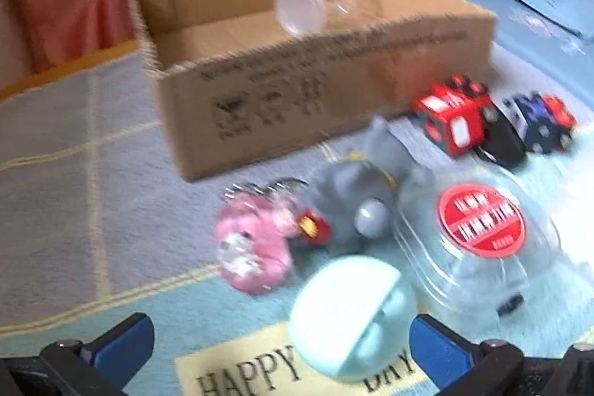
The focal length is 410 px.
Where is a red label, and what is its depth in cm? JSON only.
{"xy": [477, 217], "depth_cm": 17.0}
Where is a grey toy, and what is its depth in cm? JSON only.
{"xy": [348, 200], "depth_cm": 17.3}
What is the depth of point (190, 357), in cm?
17.6
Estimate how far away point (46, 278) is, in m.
0.206
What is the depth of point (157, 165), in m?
0.266
